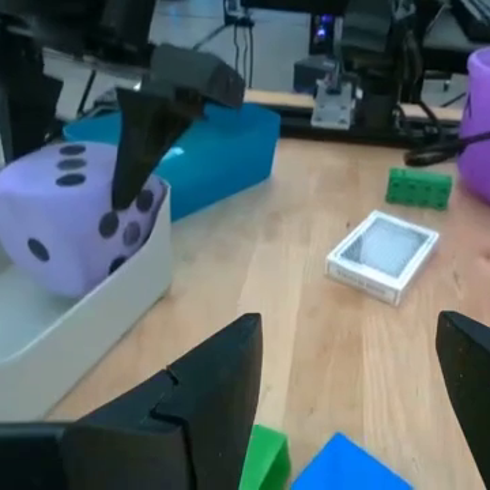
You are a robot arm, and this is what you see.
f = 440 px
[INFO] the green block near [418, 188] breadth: 3.6 cm
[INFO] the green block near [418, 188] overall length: 6.1 cm
